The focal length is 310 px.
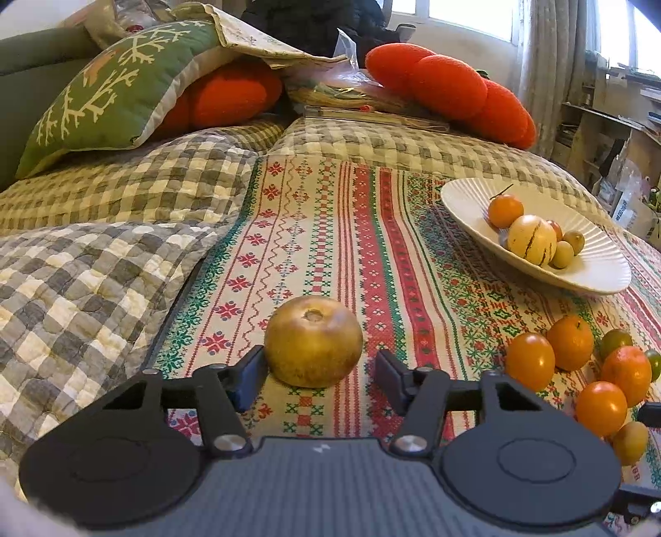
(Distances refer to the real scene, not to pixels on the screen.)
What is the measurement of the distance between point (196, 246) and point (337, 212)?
0.543ft

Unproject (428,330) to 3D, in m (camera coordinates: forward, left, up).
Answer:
(0.183, -0.067, -0.030)

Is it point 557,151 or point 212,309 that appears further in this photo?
point 557,151

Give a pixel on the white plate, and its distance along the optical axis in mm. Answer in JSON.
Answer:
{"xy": [467, 206], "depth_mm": 276}

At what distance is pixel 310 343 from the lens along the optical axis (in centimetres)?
13.6

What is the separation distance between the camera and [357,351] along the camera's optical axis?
14.6 centimetres

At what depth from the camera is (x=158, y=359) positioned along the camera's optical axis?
0.523 feet

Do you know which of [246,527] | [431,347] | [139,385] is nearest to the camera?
[246,527]

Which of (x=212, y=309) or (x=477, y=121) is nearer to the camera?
(x=212, y=309)

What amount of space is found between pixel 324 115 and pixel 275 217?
9.81 inches

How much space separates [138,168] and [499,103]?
0.54 m

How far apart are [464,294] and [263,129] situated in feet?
1.44

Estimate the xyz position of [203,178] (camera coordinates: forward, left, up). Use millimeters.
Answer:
(264, 110, 98)

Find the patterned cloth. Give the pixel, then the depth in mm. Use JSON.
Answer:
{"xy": [330, 231], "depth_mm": 286}

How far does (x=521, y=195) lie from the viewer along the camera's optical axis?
301 mm

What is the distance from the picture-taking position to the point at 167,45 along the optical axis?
271 millimetres

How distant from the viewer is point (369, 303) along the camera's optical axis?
20.7 cm

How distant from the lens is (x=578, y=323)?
14.6cm

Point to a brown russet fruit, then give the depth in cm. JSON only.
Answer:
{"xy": [313, 340], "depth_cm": 13.7}

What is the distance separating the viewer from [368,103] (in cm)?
50.4
